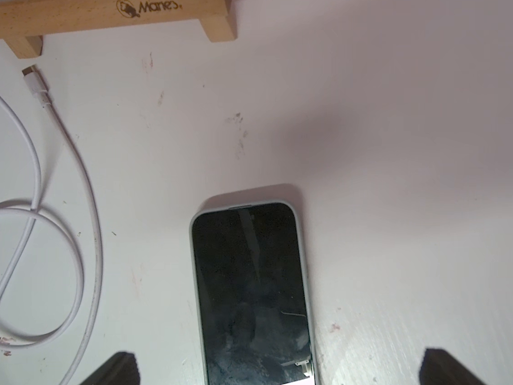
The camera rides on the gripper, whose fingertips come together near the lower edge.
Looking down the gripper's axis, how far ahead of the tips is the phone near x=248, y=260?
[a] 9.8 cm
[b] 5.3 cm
a
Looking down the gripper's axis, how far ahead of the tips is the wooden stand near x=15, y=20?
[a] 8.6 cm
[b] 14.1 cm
b
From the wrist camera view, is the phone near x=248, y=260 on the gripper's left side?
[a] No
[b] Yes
b
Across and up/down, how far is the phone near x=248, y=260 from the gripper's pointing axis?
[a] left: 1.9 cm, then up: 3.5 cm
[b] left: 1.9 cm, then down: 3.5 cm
b
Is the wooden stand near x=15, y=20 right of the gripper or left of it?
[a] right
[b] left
b
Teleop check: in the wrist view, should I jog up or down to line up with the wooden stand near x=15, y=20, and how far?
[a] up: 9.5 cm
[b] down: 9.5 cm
a
